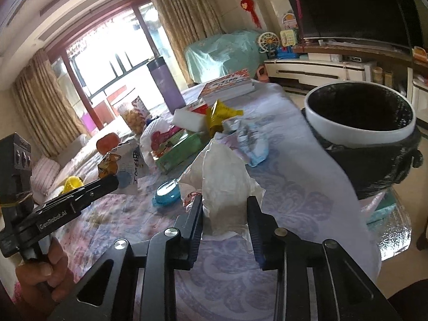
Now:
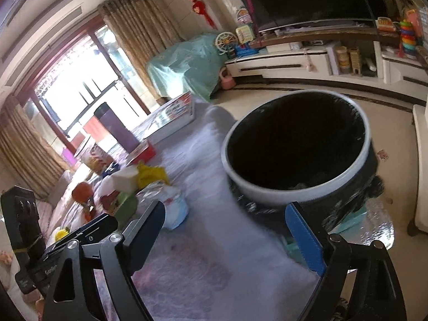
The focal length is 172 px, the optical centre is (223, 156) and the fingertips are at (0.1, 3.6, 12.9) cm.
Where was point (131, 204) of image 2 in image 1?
[191, 144]
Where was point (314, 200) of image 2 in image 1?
[388, 143]
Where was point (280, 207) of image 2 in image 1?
[363, 147]
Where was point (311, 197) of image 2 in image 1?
[386, 140]
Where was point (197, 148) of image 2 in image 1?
[270, 106]
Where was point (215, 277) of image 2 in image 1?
[315, 207]
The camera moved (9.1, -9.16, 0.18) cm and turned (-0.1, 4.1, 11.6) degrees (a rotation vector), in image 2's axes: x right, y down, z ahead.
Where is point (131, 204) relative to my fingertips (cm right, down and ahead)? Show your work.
In image 1: (191, 144)
Lens distortion: too large to triangulate
Estimated depth ≈ 26.7 cm
Right of the camera ≈ -16.5 cm
Down from the camera ≈ 8.5 cm
Offset = (right, down, depth) - fingertips = (-16.5, 8.5, 26.7) - (0.1, 3.6, 12.9) = (-16.6, 4.9, 13.8) cm
Between the fingers? no
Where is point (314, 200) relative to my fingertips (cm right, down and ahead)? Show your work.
In image 1: (388, 143)
Lens distortion: too large to triangulate
Estimated depth ≈ 13.6 cm
Right of the camera ≈ 8.2 cm
Down from the camera ≈ 3.9 cm
Offset = (right, down, depth) - fingertips = (8.2, 3.9, 13.6) - (0.1, 3.6, 12.9) = (8.1, 0.3, 0.7) cm
Between the fingers? no
